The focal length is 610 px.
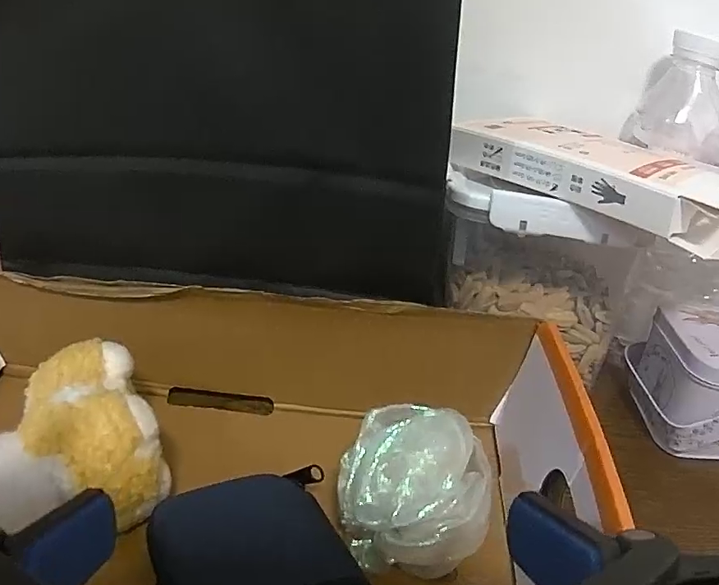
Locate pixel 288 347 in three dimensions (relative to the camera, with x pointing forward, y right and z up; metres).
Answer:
(0.305, -0.036, -0.028)

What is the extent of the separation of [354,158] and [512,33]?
0.523 ft

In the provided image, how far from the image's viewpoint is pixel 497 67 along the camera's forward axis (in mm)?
364

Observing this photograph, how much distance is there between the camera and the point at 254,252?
30.9 centimetres

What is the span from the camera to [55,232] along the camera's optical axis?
12.44 inches

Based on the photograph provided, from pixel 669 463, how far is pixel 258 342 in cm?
23.8

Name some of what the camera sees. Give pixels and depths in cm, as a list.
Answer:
- grain container (542,294): 31.9 cm
- yellow-and-white plush toy (66,442): 20.8 cm
- crumpled iridescent green ball (415,487): 21.2 cm
- dark blue zip case (263,565): 19.6 cm

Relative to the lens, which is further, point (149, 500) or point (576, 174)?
point (576, 174)

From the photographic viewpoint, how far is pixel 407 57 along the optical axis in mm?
255

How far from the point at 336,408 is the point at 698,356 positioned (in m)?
0.200

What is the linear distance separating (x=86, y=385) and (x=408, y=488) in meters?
0.139

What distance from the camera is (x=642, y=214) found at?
253 mm

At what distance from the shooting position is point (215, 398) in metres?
0.320

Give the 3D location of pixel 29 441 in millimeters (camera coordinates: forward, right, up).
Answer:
(207, -127, -56)

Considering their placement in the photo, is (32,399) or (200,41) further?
(200,41)

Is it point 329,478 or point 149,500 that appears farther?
point 329,478

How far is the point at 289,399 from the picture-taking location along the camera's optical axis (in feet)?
1.051

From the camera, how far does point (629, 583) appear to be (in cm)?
7.1
